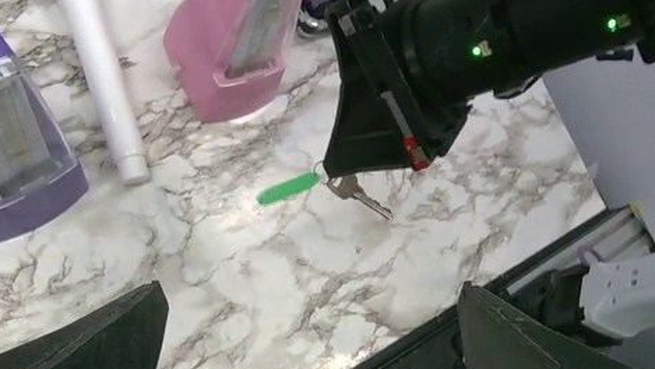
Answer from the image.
left or right for the purple metronome at (4, 130)
left

left or right for the pink metronome at (240, 27)
left

In the direction the gripper is pointing, how far off is the pink metronome at (240, 27)? Give it in inches. Number only.
13.7

Still short of the purple metronome at (4, 130) after the jaws advance 20 inches straight ahead? (Y/N)
N

